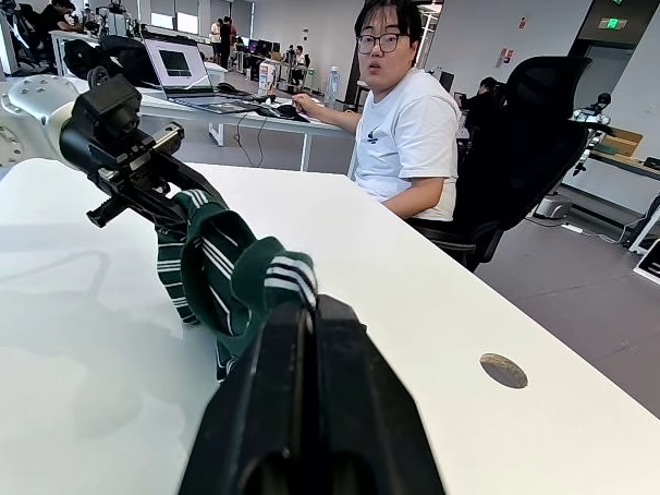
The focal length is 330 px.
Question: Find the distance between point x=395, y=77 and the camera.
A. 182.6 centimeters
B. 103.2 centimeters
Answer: B.

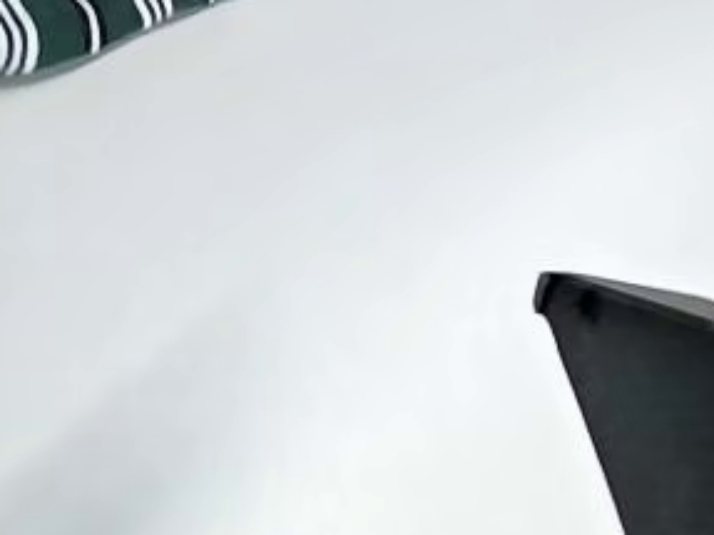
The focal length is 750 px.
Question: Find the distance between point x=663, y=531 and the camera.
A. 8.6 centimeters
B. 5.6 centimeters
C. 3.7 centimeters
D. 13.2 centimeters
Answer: A.

